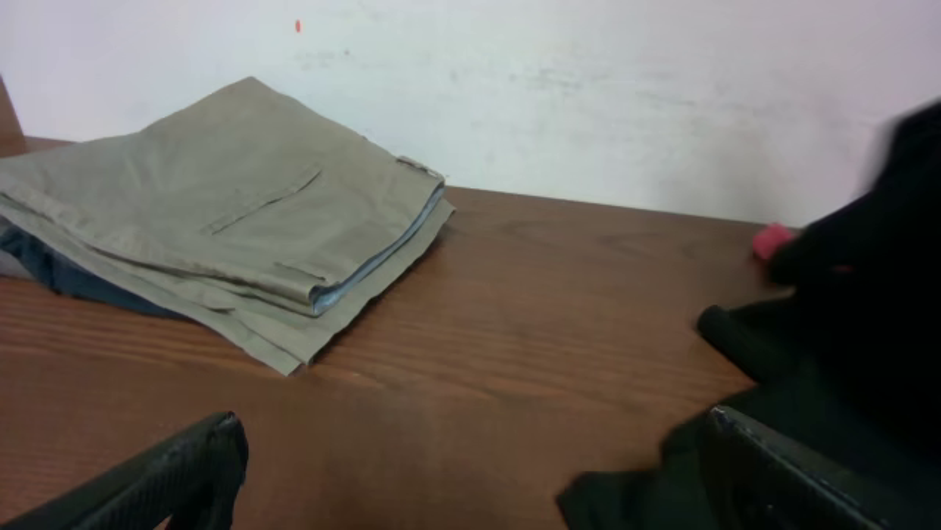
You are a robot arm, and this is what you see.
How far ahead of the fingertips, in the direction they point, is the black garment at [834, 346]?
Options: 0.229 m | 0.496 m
0.229 m

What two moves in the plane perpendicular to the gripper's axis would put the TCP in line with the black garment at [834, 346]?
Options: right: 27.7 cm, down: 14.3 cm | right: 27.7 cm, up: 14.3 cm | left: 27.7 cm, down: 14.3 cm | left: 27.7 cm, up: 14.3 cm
right: 27.7 cm, down: 14.3 cm

